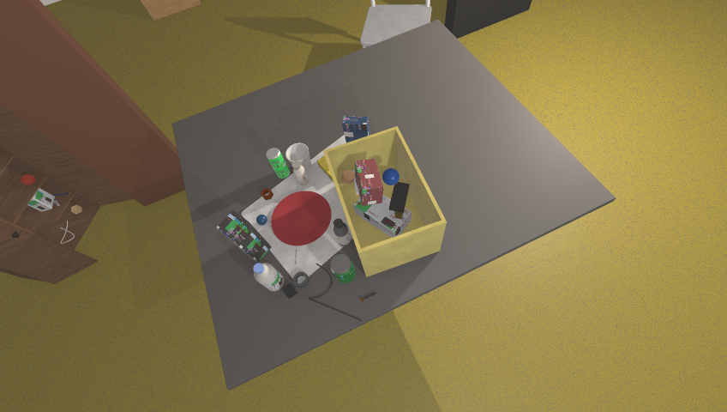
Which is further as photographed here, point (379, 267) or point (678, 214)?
point (678, 214)

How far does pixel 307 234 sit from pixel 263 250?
158mm

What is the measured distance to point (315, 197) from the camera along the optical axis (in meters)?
1.272

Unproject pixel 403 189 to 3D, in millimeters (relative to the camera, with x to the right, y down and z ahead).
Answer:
(131, -55, 1117)

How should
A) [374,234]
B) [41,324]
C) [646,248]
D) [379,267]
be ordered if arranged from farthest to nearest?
[41,324] > [646,248] > [374,234] > [379,267]

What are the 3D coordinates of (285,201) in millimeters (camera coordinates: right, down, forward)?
(-295, -18, 1277)

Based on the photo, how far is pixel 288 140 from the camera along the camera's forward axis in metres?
1.445

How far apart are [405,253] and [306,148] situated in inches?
22.23

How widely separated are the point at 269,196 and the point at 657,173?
226.9cm

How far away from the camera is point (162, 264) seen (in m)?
2.112

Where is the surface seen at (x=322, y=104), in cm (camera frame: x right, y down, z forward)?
(-18.3, -45.7, 152.6)

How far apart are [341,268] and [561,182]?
84.1cm

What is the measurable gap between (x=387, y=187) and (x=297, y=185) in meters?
0.351

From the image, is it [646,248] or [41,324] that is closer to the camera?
[646,248]

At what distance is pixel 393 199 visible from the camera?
110.1 cm

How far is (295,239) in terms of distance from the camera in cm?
120.2

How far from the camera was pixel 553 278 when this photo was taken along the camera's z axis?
1.820 metres

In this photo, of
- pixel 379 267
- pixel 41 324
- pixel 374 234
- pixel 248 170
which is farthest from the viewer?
pixel 41 324

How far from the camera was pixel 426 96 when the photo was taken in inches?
58.31

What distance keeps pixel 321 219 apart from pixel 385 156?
1.060 feet

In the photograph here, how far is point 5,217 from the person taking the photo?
190.8 centimetres

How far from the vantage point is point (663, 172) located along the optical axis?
205.0cm
